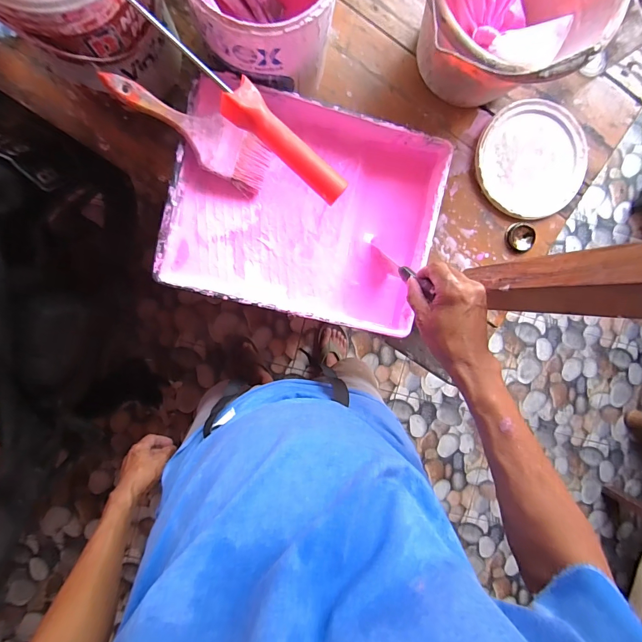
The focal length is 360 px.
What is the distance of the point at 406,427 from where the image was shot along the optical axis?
1.405 m

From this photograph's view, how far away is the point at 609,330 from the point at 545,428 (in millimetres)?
468

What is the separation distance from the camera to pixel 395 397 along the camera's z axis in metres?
1.392

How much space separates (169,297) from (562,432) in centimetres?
161.1

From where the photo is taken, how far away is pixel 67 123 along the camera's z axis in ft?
1.750

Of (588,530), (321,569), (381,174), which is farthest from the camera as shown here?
(381,174)

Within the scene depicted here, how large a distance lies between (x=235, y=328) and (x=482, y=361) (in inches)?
42.17

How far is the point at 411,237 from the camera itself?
558 millimetres

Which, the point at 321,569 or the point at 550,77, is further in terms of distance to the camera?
the point at 550,77

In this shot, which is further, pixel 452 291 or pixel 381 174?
pixel 381 174

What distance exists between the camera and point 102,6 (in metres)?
0.361

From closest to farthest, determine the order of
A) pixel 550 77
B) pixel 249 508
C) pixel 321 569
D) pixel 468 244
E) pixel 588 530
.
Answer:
1. pixel 321 569
2. pixel 249 508
3. pixel 588 530
4. pixel 550 77
5. pixel 468 244

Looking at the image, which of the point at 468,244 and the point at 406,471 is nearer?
the point at 406,471

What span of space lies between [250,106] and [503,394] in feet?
1.198

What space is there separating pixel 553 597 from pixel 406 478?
0.469ft

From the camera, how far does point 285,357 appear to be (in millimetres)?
1339

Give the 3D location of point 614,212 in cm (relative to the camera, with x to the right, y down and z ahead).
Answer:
(113.8, -41.9, 141.7)

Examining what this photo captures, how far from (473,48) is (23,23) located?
480 mm

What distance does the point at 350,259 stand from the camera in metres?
0.552

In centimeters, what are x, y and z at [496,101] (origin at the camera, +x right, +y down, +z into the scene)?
(28.4, -35.5, 58.8)

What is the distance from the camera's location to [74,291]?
0.834m

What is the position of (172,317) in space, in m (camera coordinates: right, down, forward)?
(-0.538, -0.012, 1.297)

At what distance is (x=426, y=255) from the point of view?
1.688 feet
